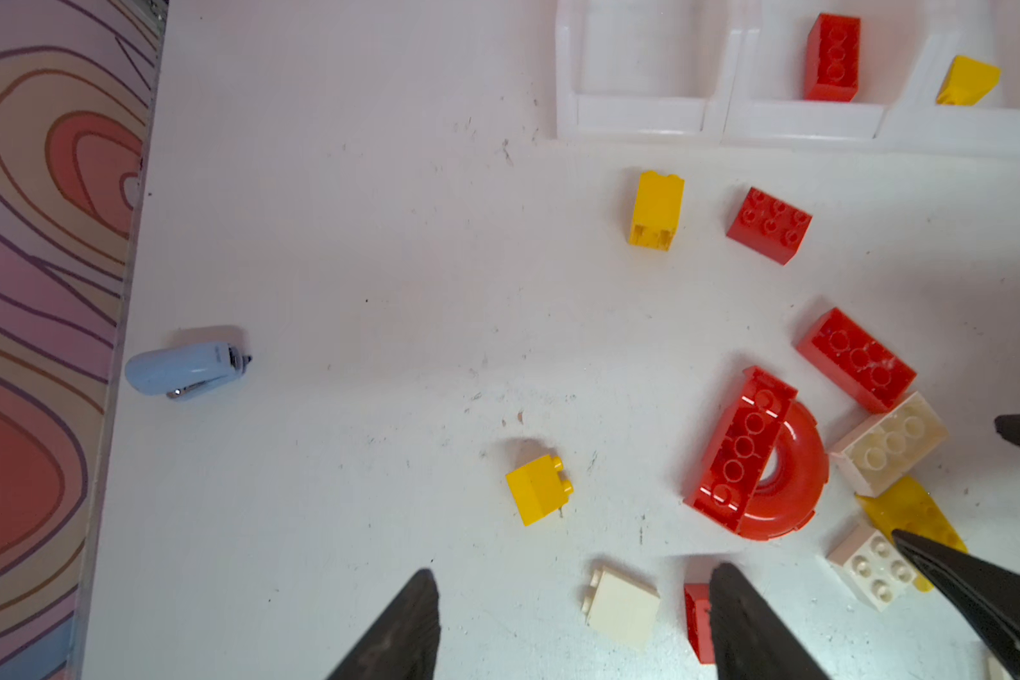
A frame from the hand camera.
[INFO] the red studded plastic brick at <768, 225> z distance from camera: 30.7 cm
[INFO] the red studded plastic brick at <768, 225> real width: 4.7 cm
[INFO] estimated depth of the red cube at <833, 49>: 32.8 cm
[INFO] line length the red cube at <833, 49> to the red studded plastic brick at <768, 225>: 14.6 cm
